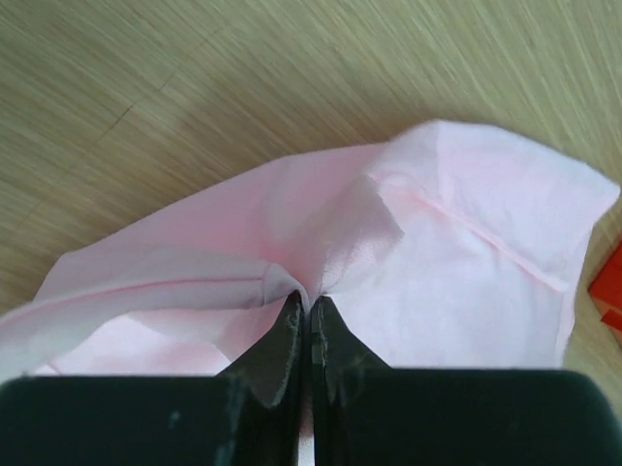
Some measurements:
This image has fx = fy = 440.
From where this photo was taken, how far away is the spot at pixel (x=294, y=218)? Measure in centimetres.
25.7 centimetres
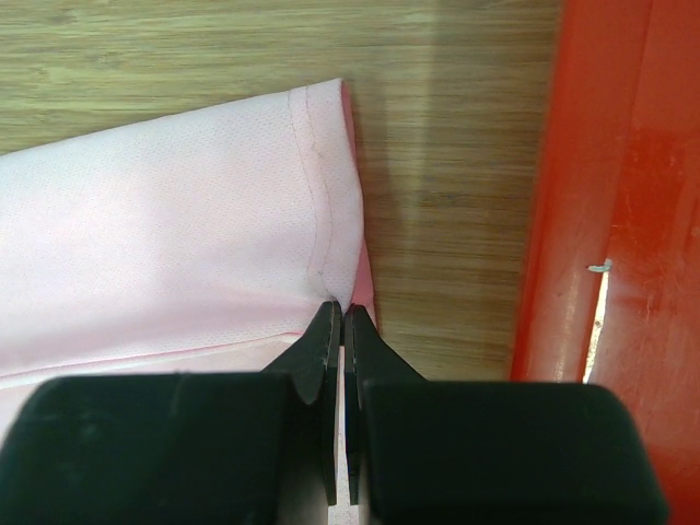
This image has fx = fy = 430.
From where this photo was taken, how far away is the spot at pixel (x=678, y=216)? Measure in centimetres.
14.2 centimetres
